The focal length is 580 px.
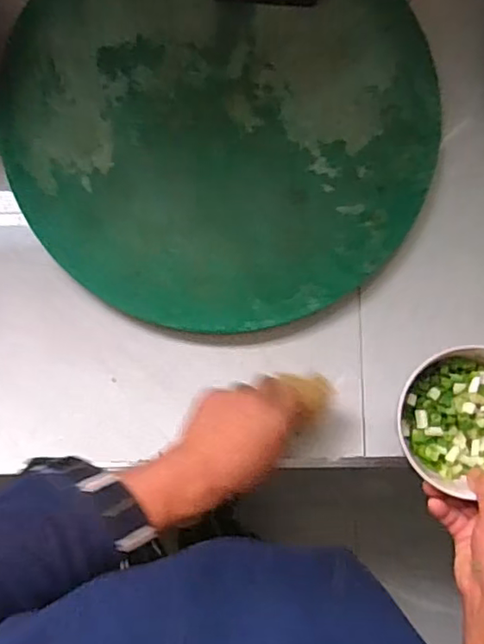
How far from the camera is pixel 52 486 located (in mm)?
391

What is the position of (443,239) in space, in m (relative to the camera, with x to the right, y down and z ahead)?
(0.215, -0.088, 0.639)

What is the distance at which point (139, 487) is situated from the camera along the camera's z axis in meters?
0.407

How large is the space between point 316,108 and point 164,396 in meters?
0.337

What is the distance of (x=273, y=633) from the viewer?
282 millimetres

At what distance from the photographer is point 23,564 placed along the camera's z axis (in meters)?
0.349

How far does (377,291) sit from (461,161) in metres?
0.169

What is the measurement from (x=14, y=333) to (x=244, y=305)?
0.801ft

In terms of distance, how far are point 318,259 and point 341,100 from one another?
16.4 cm

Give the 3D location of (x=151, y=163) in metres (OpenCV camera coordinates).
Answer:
(-0.094, -0.162, 0.596)

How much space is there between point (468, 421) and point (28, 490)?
1.199ft

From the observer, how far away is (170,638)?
27.1 centimetres

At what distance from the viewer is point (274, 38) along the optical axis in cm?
61.0

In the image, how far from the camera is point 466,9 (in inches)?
26.24

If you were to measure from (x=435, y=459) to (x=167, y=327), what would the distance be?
0.292 m

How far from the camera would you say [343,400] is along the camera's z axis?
0.622 meters

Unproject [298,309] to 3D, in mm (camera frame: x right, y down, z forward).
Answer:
(56, -13, 591)

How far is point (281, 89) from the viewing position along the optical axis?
1.977 feet
